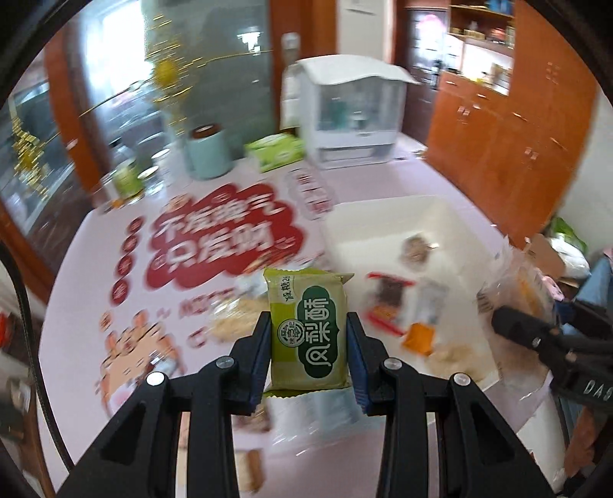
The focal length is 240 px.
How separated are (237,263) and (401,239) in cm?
30.2

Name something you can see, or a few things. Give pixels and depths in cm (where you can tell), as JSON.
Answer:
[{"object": "green pastry packet", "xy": [308, 330], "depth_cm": 10.6}, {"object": "counter", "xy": [77, 307]}]

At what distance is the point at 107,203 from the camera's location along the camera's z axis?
1.682 ft

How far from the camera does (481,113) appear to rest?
3.846ft

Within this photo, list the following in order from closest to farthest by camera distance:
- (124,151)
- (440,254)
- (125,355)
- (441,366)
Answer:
(441,366), (125,355), (440,254), (124,151)

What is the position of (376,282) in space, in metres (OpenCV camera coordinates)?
(0.111, 0.035, 0.351)

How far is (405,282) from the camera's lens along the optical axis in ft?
1.16

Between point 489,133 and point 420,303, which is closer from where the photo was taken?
point 420,303

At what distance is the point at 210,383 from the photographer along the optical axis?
0.209 feet

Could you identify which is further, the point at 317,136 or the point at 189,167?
the point at 189,167

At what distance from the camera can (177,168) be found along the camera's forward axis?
534 millimetres

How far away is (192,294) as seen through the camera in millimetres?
354

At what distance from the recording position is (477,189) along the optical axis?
1.51m

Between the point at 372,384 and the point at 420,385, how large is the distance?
0.02 m

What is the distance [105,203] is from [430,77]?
10.365ft

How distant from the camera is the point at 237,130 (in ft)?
2.03

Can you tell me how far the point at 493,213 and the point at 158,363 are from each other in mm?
2143

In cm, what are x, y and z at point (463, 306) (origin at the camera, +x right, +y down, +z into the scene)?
(26.4, 7.8, 32.2)
